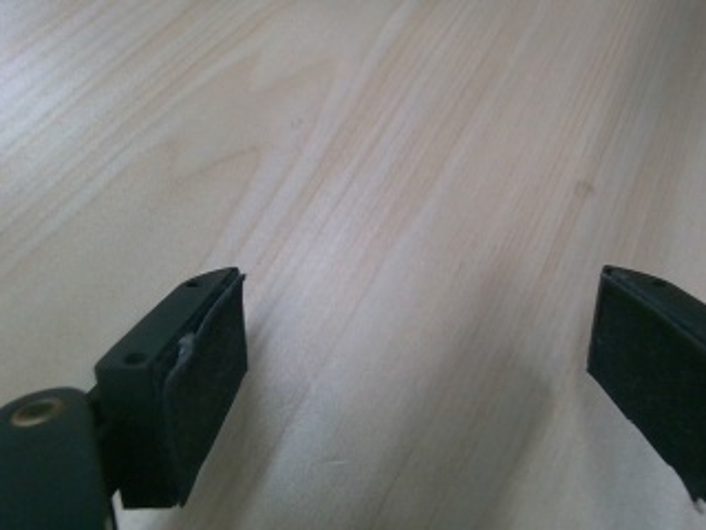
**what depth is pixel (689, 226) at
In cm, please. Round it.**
Estimated at 13 centimeters.

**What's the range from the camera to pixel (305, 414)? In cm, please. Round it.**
11 centimeters from the camera.

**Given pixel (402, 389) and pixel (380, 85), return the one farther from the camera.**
Looks like pixel (380, 85).

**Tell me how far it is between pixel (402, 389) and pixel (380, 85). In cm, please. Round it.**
I'd say 9 centimeters.

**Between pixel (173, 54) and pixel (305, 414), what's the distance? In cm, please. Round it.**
The distance is about 12 centimeters.

